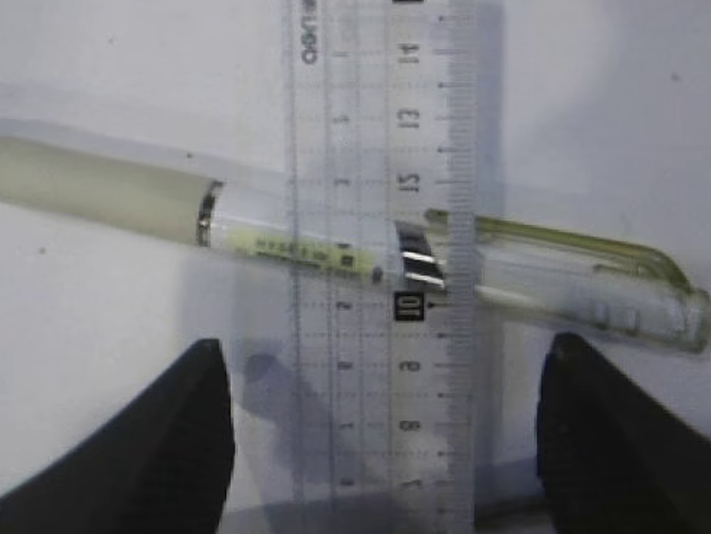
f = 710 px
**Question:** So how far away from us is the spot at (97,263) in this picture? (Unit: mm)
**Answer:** 133 millimetres

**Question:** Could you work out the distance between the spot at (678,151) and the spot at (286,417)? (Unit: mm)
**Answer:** 85 millimetres

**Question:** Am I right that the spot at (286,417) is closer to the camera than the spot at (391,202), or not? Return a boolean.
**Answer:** false

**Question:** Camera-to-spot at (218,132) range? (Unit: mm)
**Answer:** 126 millimetres

